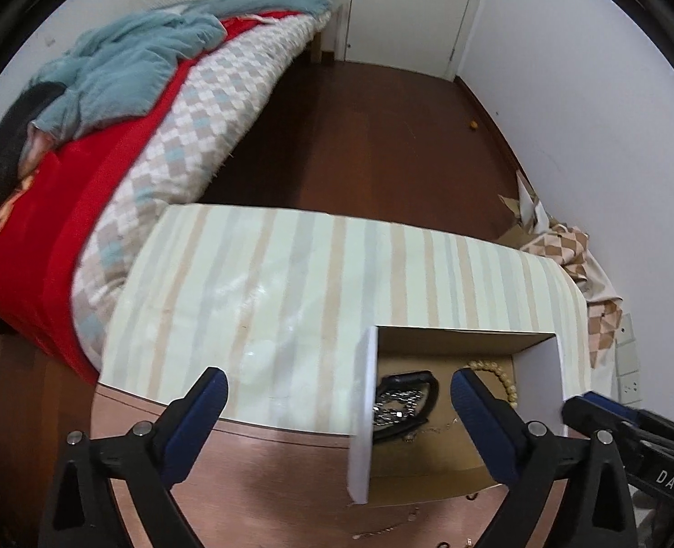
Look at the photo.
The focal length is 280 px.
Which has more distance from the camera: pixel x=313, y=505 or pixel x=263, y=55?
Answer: Pixel x=263, y=55
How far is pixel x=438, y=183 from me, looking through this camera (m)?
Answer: 1.011 meters
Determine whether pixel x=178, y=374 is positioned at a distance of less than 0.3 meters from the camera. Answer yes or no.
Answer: Yes
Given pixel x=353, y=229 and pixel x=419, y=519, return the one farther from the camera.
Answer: Pixel x=353, y=229
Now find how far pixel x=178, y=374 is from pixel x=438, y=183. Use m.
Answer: 1.068 meters
